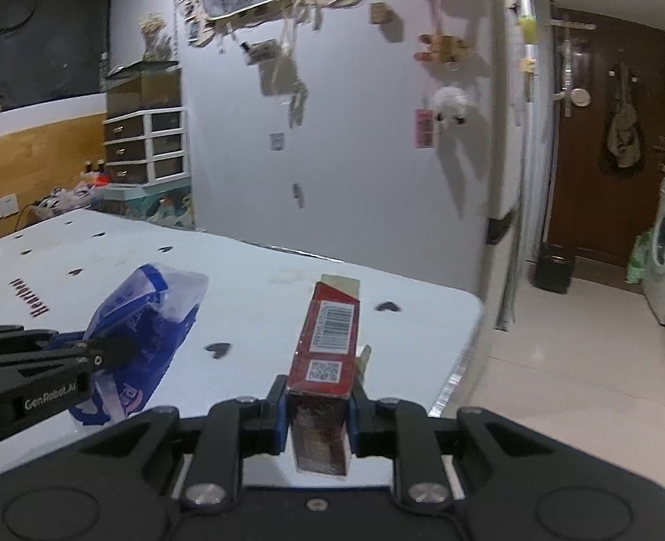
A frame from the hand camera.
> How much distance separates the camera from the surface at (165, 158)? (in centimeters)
132.3 cm
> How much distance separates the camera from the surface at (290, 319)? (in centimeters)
40.5 cm
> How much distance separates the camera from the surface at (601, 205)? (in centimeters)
228.4 cm
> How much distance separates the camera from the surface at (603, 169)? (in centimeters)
219.4 cm
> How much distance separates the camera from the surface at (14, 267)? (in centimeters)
58.2 cm
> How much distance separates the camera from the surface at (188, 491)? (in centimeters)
5.2 cm
